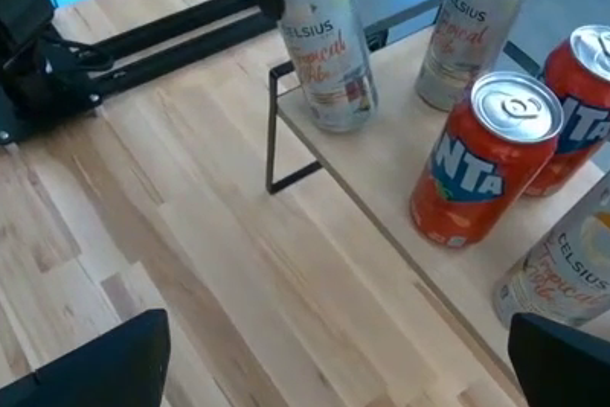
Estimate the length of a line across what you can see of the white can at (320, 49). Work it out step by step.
Actual size ≈ 5.5 cm
Opposite edges: (291, 58), (364, 38)
Size in pixels = √((364 - 291)² + (58 - 38)²) = 76 px
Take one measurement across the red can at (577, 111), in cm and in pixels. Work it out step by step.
Actual size ≈ 5.9 cm
Opposite edges: (542, 78), (605, 138)
Size in pixels = √((605 - 542)² + (138 - 78)²) = 87 px
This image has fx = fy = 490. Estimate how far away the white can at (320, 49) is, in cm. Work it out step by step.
Depth = focal length · actual size / size in pixels = 490 · 5.5 / 76 = 35.5 cm
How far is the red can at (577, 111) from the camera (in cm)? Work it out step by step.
Depth = focal length · actual size / size in pixels = 490 · 5.9 / 87 = 33.2 cm
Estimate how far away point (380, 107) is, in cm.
43.7
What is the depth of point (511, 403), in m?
0.472
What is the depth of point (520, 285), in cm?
31.8
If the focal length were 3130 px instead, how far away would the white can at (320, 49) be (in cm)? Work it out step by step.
Depth = focal length · actual size / size in pixels = 3130 · 5.5 / 76 = 226.5 cm
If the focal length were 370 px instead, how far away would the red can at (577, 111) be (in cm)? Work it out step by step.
Depth = focal length · actual size / size in pixels = 370 · 5.9 / 87 = 25.1 cm
